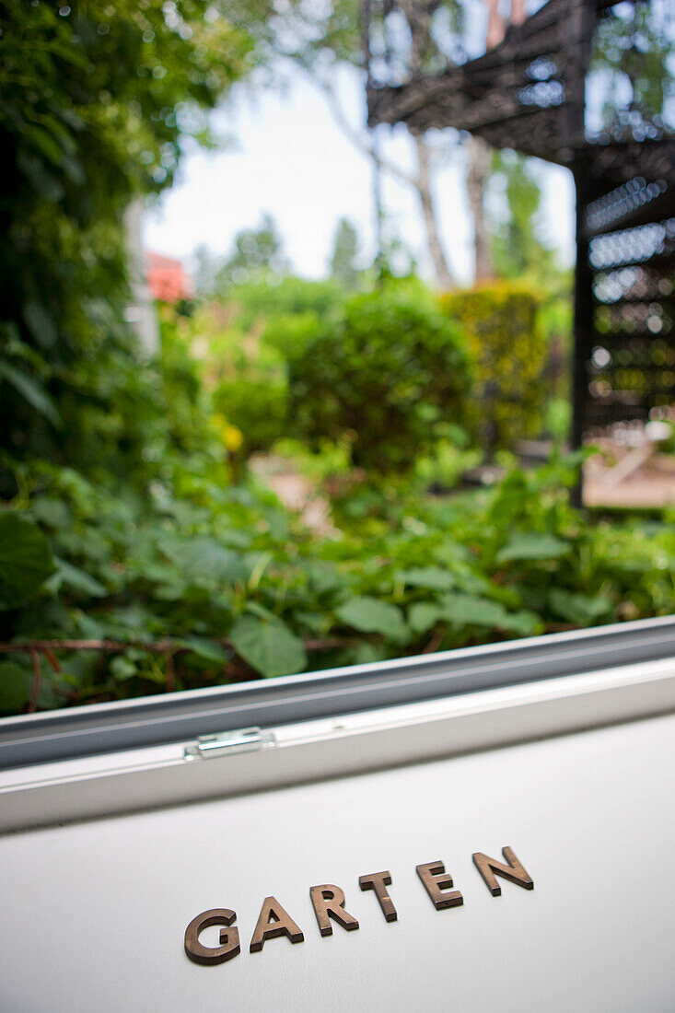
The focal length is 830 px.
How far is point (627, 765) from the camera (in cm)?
58.8
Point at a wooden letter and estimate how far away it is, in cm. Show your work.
Position in the image: (502, 870)
Endpoints: (473, 862), (533, 882)
Apparent span = √((533 − 473)² + (882 − 862)²) = 63 px
Real span ≈ 4.1 cm
Distance = focal length × real span / apparent span = 830 × 4.1 / 63 = 54.0 cm
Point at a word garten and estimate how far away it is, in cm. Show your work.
Position in the image: (338, 912)
Endpoints: (185, 942), (520, 867)
Apparent span = √((520 − 185)² + (942 − 867)²) = 343 px
Real span ≈ 21.6 cm
Distance = focal length × real span / apparent span = 830 × 21.6 / 343 = 52.3 cm
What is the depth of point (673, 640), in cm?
63.4
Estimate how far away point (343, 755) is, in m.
0.581
